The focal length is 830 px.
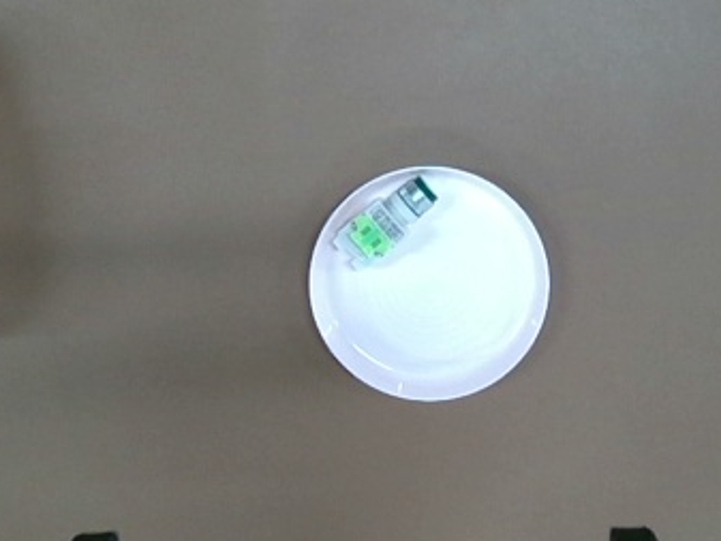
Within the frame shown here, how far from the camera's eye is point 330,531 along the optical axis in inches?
27.64

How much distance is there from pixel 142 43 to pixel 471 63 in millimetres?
251

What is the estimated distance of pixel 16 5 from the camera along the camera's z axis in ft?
2.096

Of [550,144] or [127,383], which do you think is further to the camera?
[127,383]

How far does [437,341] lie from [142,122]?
286 mm

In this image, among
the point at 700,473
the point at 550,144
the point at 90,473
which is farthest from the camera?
the point at 90,473

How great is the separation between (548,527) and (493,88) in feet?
1.188

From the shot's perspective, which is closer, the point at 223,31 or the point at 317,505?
the point at 223,31

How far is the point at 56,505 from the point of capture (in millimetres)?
718

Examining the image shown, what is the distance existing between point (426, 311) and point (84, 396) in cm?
29.0

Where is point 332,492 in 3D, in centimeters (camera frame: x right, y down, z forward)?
(-2.2, 18.4, 69.5)

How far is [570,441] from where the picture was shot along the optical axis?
2.195 ft

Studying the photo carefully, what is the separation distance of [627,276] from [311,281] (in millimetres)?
247

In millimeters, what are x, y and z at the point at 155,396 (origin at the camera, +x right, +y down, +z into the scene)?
(-166, 103, 692)

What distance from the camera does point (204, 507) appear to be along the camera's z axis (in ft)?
2.321

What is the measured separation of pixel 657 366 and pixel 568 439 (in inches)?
3.68

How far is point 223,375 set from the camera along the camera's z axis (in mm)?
683

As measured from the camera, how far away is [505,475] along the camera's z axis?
2.229 ft

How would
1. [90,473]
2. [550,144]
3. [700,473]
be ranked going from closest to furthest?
[550,144] → [700,473] → [90,473]

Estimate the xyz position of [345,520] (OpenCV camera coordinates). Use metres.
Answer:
(-0.011, 0.209, 0.699)

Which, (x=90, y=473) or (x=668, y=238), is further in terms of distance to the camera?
(x=90, y=473)

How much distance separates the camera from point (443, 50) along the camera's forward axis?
0.617 m

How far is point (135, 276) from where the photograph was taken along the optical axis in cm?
67.3
